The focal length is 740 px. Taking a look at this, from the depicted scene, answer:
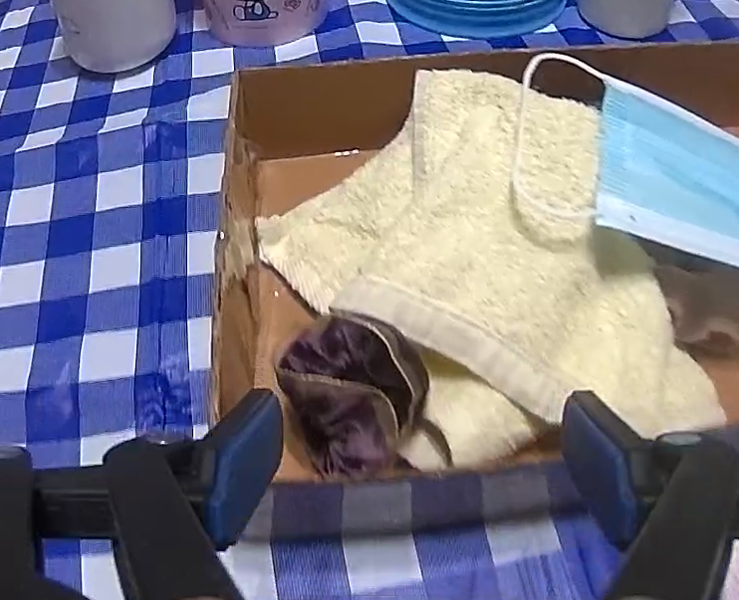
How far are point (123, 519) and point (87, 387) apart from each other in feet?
0.86

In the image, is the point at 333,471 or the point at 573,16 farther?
the point at 573,16

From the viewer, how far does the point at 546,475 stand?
0.784 feet

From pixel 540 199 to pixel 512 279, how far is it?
0.03 metres

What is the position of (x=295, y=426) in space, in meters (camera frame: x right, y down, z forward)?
(-0.028, 0.048, 0.275)

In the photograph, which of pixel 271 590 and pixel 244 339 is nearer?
pixel 271 590

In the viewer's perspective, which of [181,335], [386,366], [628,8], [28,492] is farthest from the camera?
[628,8]

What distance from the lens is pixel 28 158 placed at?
1.335ft

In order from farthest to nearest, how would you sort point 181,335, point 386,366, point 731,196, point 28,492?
point 181,335 > point 731,196 > point 386,366 > point 28,492

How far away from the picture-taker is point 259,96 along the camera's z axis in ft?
1.18

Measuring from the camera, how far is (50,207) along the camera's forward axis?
1.282 feet

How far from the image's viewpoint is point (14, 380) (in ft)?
1.07

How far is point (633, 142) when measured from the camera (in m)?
0.29

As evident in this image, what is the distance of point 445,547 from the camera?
27.8cm

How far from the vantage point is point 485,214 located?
11.65 inches

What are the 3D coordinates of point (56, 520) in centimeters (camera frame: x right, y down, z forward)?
(-4.2, 3.0, 9.0)

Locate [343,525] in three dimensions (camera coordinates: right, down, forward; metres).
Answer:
(-0.011, 0.084, 0.267)

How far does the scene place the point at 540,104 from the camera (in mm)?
299

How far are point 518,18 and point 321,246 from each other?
22.7cm

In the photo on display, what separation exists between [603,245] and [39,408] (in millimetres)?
257

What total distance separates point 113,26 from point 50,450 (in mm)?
266

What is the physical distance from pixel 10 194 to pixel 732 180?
0.39 m
